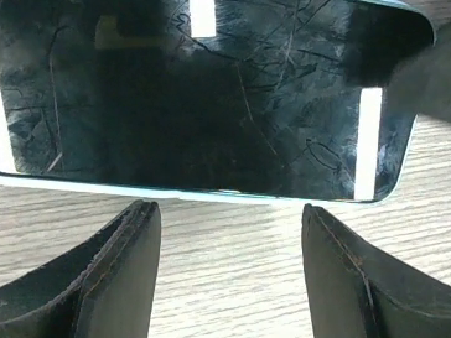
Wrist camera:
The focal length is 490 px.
Query: What's the sideways correction so the jaws line up with the phone seen at x=183, y=107?
Result: It's 15 mm left.
Query: Please estimate how far the phone seen at x=183, y=107 lies ahead of the gripper tips along its pointing axis.
Result: The phone seen at x=183, y=107: 34 mm.
